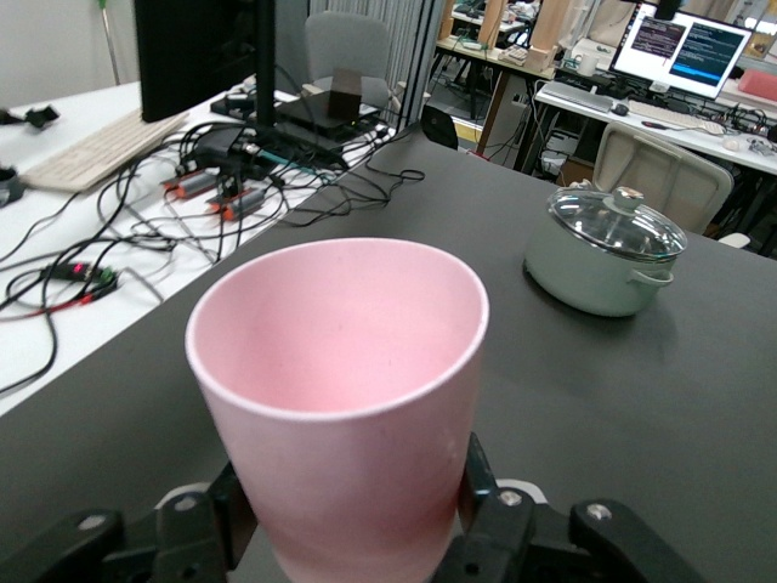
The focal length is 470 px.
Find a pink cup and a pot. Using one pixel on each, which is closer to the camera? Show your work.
Pink cup: at (333, 351), depth ≈ 15.5 cm
Pot: at (602, 252), depth ≈ 74.5 cm
Depths: 15.5 < 74.5
Closer to the camera: pink cup
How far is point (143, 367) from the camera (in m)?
0.57
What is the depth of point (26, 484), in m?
0.44
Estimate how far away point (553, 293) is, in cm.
83.5
